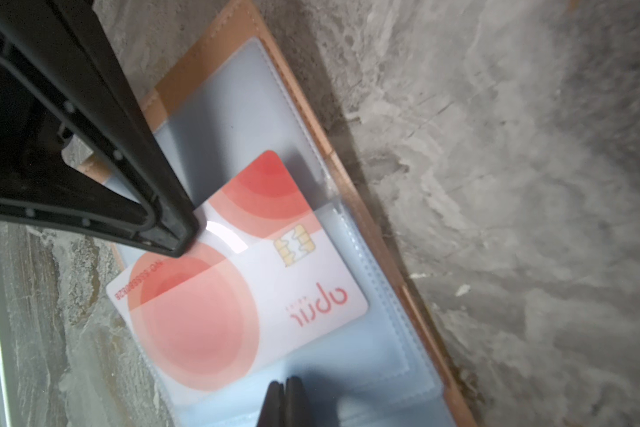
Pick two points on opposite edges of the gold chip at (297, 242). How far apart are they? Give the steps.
Actual span ≈ 1.1 cm
Opposite edges: (280, 254), (309, 235)
Span in the image = √((309 − 280)² + (254 − 235)²) = 35 px
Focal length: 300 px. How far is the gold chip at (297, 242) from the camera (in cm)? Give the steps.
Depth = focal length × actual span / span in the image = 300 × 1.1 / 35 = 9.4 cm
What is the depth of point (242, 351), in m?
0.098
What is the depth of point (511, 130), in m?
0.080
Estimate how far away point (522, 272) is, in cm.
7.7
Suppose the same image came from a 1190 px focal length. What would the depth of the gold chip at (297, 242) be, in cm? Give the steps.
Depth = focal length × actual span / span in the image = 1190 × 1.1 / 35 = 37.4 cm
